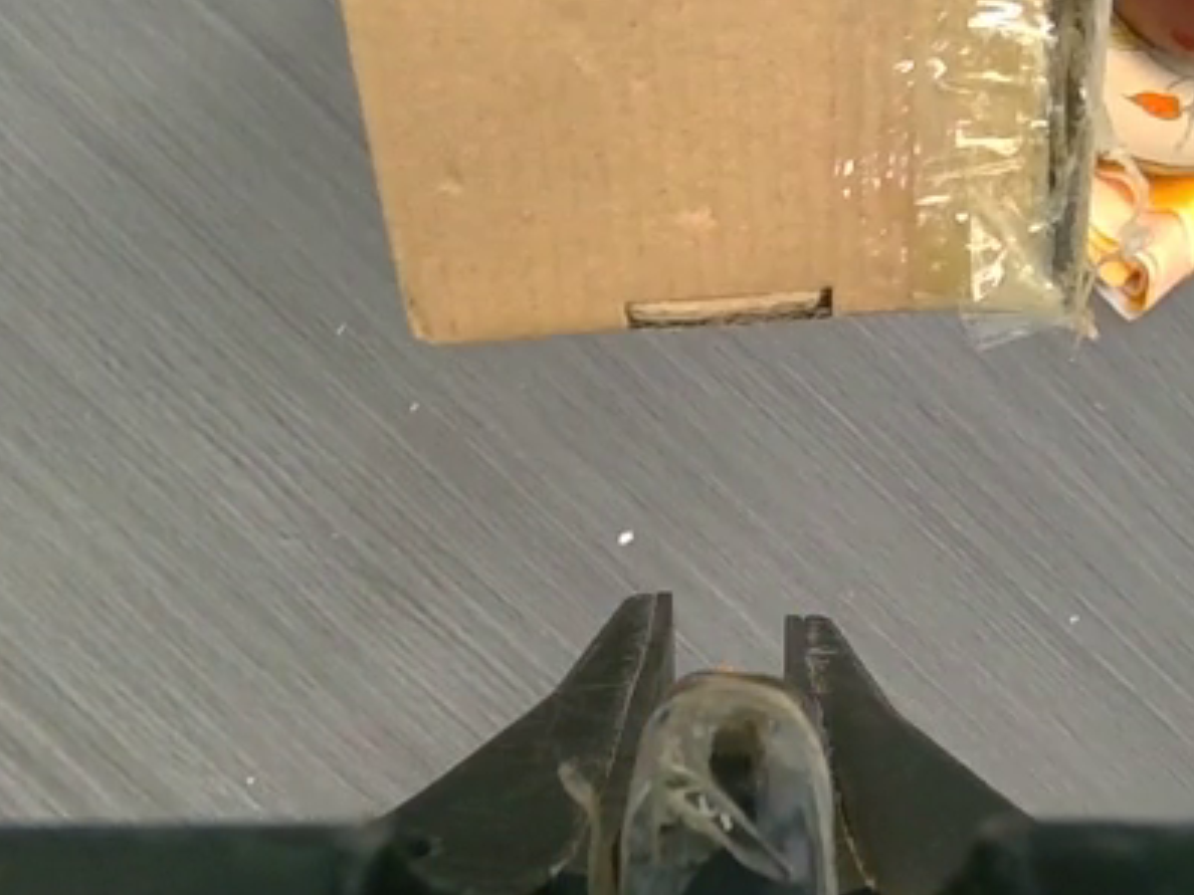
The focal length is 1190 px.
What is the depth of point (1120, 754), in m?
0.43
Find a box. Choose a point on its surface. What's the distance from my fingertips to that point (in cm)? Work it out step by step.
Where the fingertips would meet: pixel (727, 645), depth: about 14.9 cm
Box: pixel (716, 49), depth: about 15.3 cm
Ahead = object depth - fingertip depth = 15.3 - 14.9 = 0.4 cm
Right of the fingertips: about -0.2 cm
Down from the fingertips: about -7.7 cm
Total distance = sqrt(ahead^2 + right^2 + down^2) = sqrt(0.4^2 + (-0.2)^2 + (-7.7)^2) = 7.7 cm
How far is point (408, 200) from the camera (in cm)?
16.0
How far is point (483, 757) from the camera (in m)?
0.10
